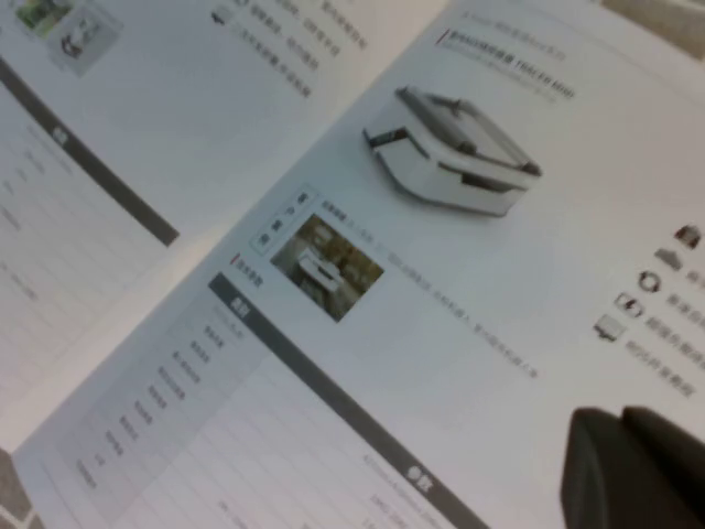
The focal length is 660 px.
(1) I'd like to know the distance between point column 661, row 180 and point column 695, row 297. Give it in mm. Just the number.
Solution: 45
(2) Distance of point column 236, row 115 from the lens? Give it in mm. Just the number.
Solution: 293
(3) Which is farther out, point column 695, row 297 or point column 29, row 164?
Solution: point column 29, row 164
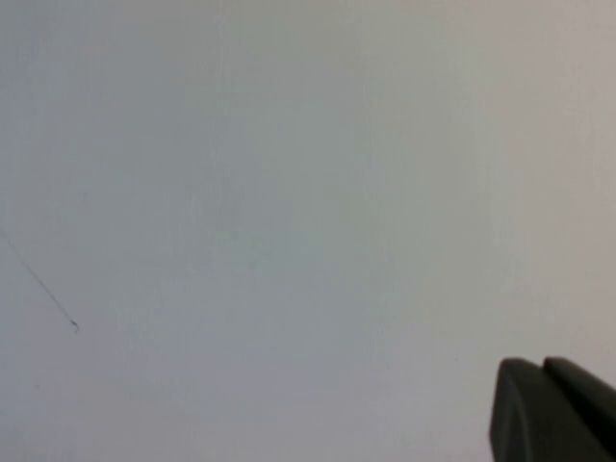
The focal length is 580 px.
(4) I'd like to know the distance between point column 150, row 74 and point column 326, row 318. Give it in mm. Just the number.
Solution: 291
(5) Distance of point column 181, row 441 from the lens? Give it in mm. Just the number.
Solution: 587
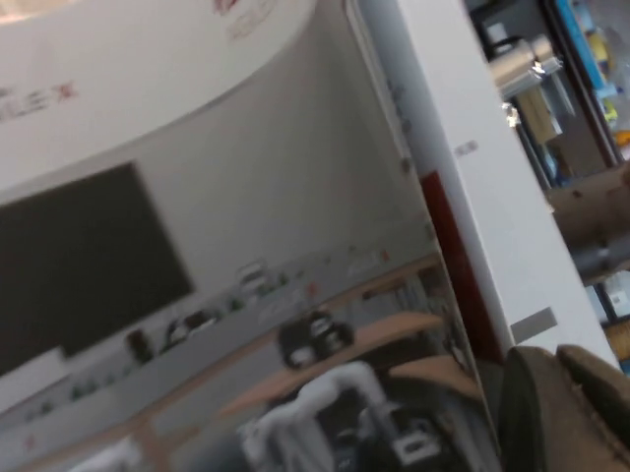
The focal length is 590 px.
(6) I'd like to know the distance between point column 19, row 331 and point column 509, row 28. Give it in mm. Just the number.
Solution: 2465
(7) Distance of point column 503, row 18 from the lens? Give it in mm. Just the number.
Solution: 2333
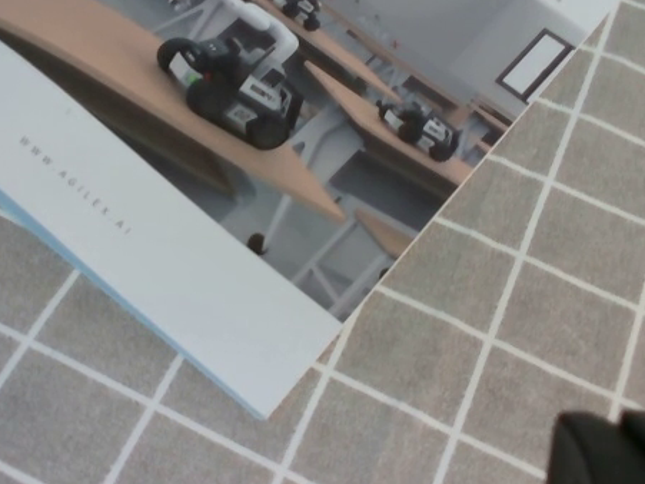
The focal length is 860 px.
(8) I'd like to know the distance between point column 152, row 143 and point column 379, row 321. Give it in mm. Just the number.
Solution: 110
(9) Distance of point column 107, row 102 from the lens? Give it in mm. Just the number.
Solution: 330
